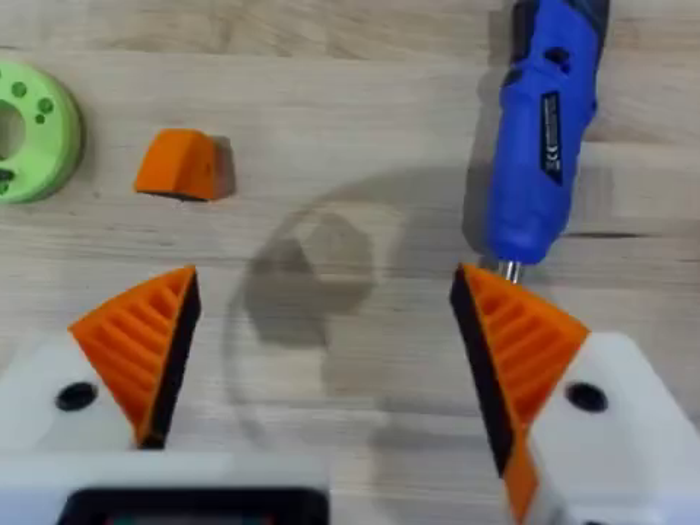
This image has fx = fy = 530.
Find a blue screwdriver. Give the pixel, then the depth in millimeters. If it isn't there, say 'skip'.
Answer:
(544, 133), 300 mm
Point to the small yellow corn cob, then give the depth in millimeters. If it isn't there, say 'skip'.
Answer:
skip
Where in the image can you see the green disc? If it isn't there, say 'skip'.
Answer:
(3, 129)
